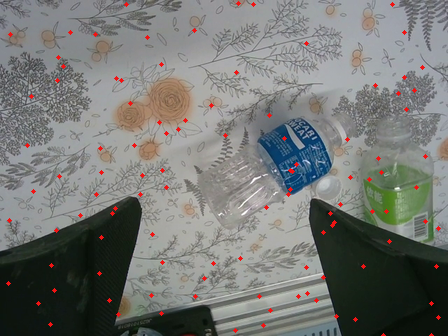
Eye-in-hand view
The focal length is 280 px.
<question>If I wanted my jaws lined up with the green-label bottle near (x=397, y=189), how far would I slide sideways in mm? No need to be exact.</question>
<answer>174 millimeters to the right</answer>
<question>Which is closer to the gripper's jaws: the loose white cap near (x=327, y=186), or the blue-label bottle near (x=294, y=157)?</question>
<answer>the blue-label bottle</answer>
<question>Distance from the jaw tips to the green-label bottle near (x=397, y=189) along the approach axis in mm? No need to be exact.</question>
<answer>79 millimeters</answer>
